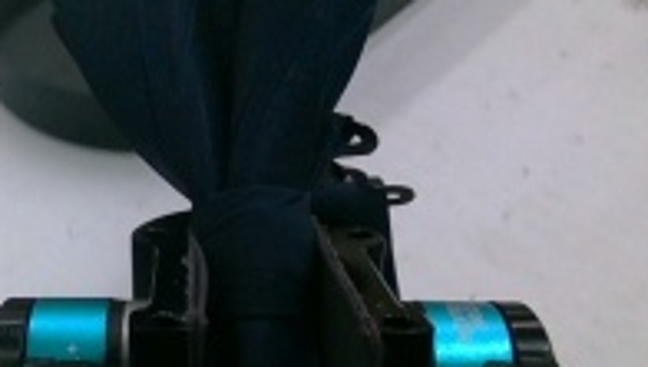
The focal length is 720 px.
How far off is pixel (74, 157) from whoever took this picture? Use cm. 27.8 cm.
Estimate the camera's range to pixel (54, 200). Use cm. 26.3 cm.
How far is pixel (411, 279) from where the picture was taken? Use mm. 262 mm.
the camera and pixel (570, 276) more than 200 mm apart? Yes.
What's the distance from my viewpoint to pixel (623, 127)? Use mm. 331 mm.
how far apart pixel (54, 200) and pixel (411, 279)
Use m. 0.136 m.
